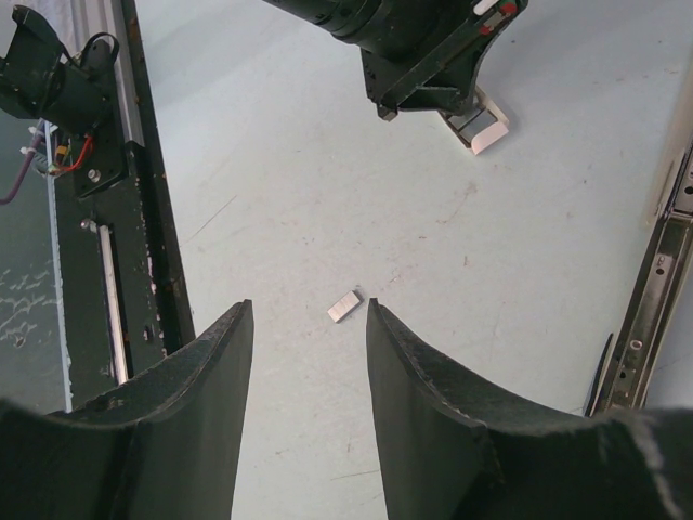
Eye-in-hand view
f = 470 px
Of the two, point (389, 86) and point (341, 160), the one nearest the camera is point (389, 86).
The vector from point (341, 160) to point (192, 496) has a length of 0.359 metres.
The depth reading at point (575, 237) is 0.332 metres.
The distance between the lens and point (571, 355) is 0.316 metres.
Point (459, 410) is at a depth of 0.070 metres.
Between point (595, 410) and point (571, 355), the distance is 0.042 metres.
